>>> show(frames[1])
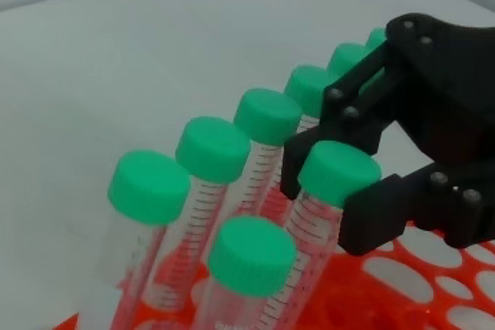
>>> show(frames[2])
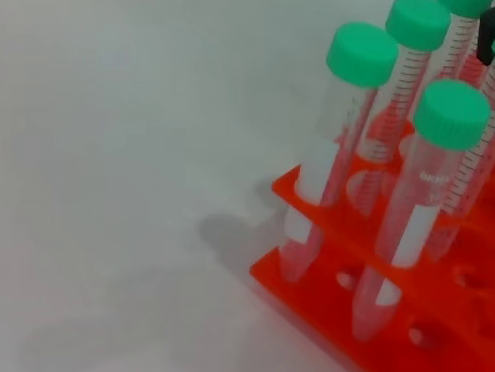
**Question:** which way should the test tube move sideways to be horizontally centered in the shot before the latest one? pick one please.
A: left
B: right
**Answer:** B

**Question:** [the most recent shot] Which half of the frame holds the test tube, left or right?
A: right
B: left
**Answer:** A

